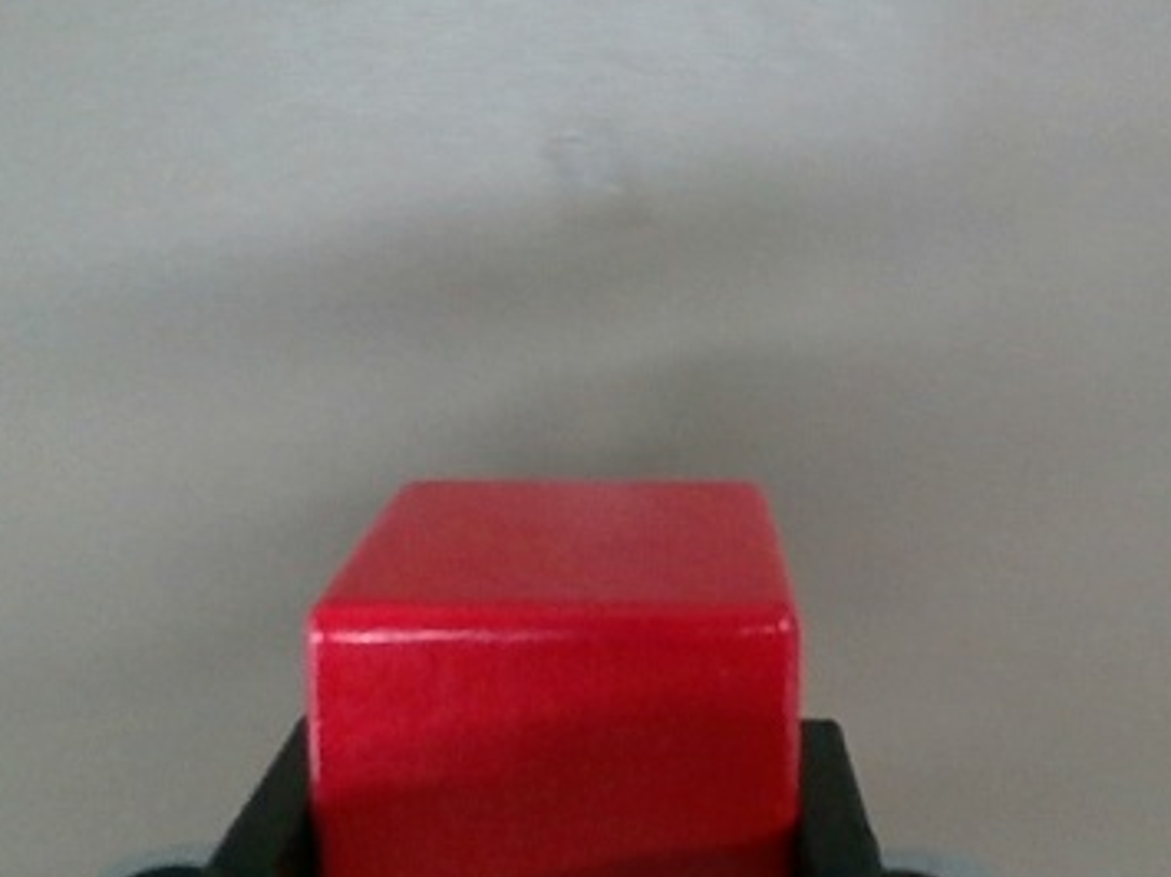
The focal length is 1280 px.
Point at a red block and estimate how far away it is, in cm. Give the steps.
Pixel: (552, 690)
Opposite edges: (315, 768), (796, 768)
Apparent span = 796 − 315 = 481 px
True span ≈ 5.0 cm
Depth = focal length × true span ÷ apparent span = 1280 × 5.0 ÷ 481 = 13.3 cm
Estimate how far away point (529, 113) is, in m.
0.333
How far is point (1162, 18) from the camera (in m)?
0.337
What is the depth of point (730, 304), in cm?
34.4
